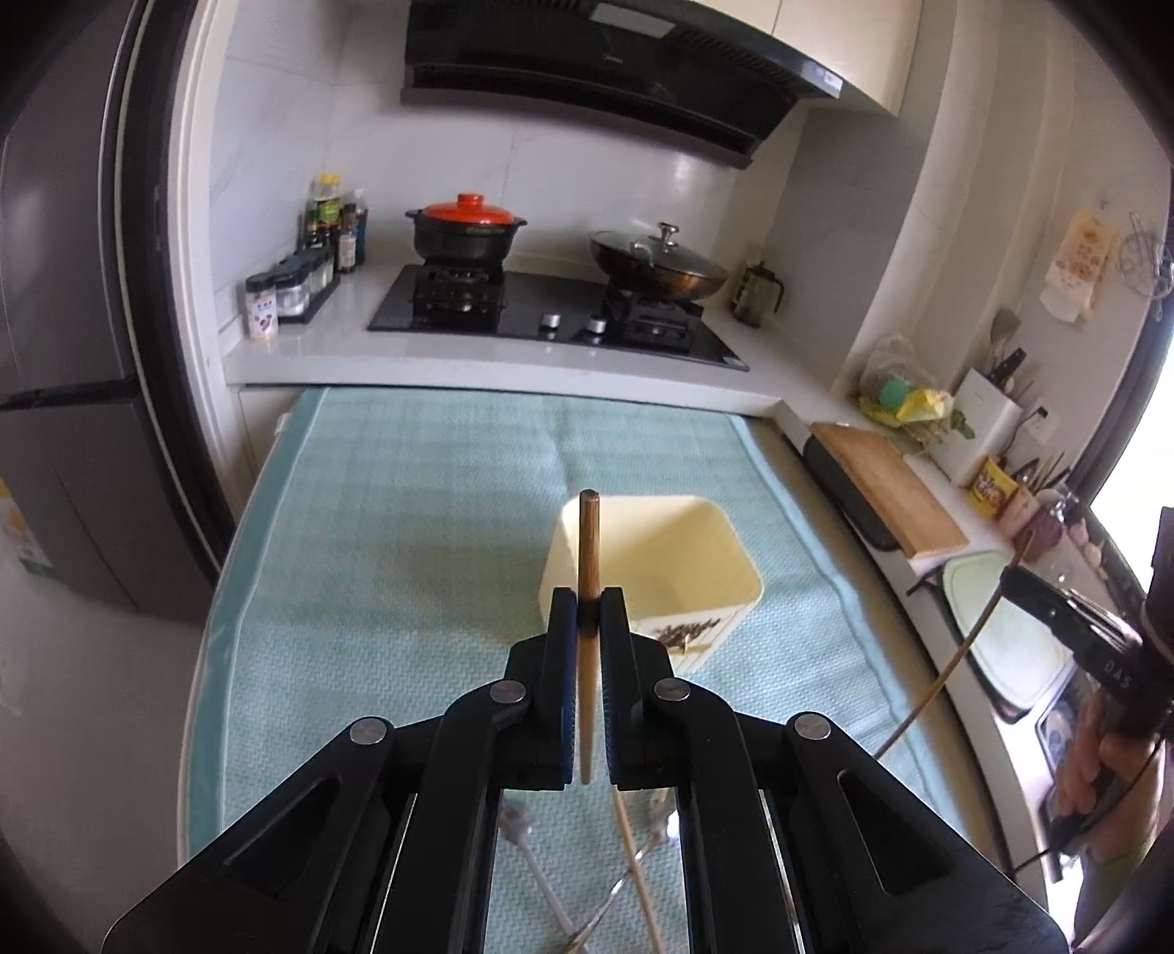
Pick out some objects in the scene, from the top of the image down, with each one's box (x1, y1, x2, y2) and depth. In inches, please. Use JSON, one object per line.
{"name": "black pot", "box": [405, 209, 526, 267], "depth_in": 29.5}
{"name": "seasoning jar", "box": [299, 250, 326, 299], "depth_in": 26.8}
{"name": "seasoning jar", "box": [274, 262, 310, 319], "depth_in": 25.1}
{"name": "black gas stove", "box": [368, 263, 748, 371], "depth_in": 31.5}
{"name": "seasoning jar", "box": [245, 272, 278, 341], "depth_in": 21.9}
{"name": "wooden cutting board", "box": [811, 423, 969, 558], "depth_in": 22.7}
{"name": "metal spoon", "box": [559, 790, 679, 954], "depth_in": 11.9}
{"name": "metal spoon", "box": [498, 798, 575, 936], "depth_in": 11.1}

